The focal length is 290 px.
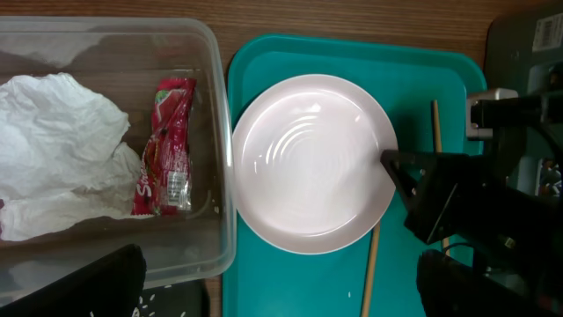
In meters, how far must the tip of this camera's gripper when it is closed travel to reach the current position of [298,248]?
0.221

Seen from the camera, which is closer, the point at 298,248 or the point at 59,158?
the point at 59,158

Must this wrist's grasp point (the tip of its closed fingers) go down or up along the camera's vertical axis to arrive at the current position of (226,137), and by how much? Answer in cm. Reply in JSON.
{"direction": "up", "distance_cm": 4.9}

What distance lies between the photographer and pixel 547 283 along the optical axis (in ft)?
0.613

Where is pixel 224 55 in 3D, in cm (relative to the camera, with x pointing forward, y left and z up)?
(29.6, 6.0, 10.7)

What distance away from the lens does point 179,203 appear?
27.7 centimetres

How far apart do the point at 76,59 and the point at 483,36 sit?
17.69 inches

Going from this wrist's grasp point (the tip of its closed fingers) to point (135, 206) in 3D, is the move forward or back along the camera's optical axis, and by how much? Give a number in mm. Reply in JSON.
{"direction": "forward", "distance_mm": 135}

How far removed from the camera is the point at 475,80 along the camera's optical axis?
13.36 inches

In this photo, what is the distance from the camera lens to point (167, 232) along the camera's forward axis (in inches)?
11.38

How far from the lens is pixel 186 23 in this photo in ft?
0.646

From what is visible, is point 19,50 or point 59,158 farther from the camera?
point 59,158

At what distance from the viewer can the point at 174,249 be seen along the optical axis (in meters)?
0.257

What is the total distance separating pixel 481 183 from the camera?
232 millimetres

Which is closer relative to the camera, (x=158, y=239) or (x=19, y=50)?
(x=19, y=50)

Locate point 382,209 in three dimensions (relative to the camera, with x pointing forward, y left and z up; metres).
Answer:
(0.325, -0.114, -0.057)

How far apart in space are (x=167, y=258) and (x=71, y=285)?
184 millimetres

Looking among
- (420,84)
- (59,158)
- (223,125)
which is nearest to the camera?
(223,125)

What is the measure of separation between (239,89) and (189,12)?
0.090m

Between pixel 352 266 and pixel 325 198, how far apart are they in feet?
0.294

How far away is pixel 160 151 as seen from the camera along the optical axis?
262 mm

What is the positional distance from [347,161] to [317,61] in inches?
4.56

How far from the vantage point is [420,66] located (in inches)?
13.20

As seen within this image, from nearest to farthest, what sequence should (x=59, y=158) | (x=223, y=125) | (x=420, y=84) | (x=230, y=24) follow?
(x=223, y=125) → (x=59, y=158) → (x=230, y=24) → (x=420, y=84)

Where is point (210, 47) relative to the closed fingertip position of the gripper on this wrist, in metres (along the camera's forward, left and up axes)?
(0.104, 0.049, 0.112)

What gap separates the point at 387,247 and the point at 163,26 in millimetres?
322

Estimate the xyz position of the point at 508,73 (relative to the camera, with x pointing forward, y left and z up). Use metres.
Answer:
(0.327, -0.261, 0.099)
